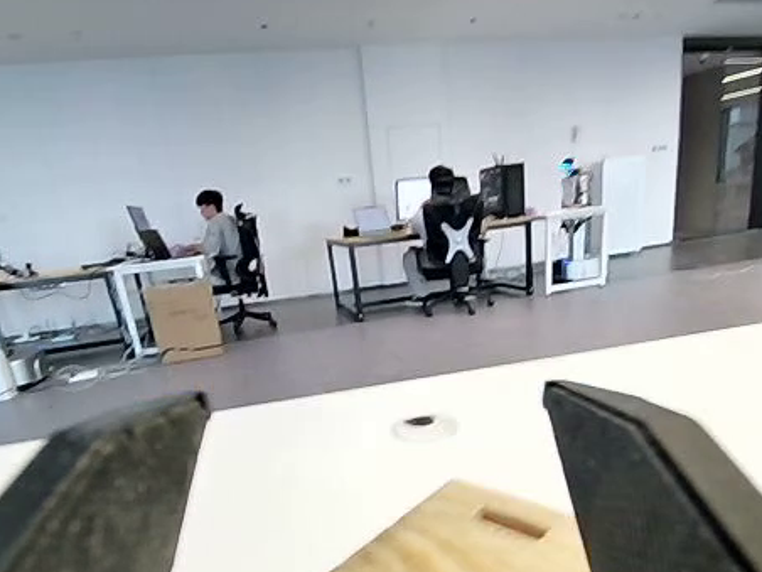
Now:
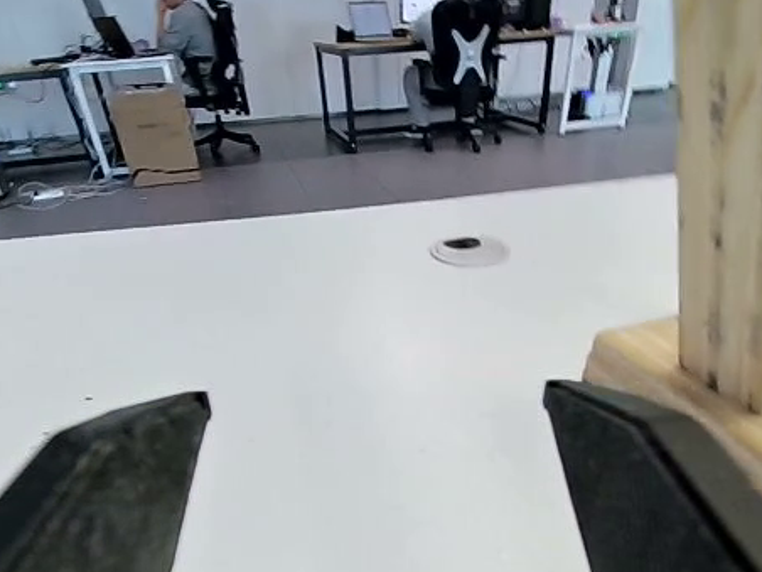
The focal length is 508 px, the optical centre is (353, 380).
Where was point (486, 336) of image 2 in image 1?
hidden
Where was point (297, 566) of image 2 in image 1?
out of view
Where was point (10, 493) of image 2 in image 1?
on the gripper
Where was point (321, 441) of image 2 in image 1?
out of view
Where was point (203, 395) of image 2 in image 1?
on the gripper
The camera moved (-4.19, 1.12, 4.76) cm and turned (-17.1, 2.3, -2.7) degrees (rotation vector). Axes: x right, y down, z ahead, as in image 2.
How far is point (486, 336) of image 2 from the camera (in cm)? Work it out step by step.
In image 1: hidden, so can't triangulate
Estimated depth ~ 29.8 cm
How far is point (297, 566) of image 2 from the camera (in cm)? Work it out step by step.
In image 1: out of view, so can't triangulate
Estimated depth ~ 17.7 cm
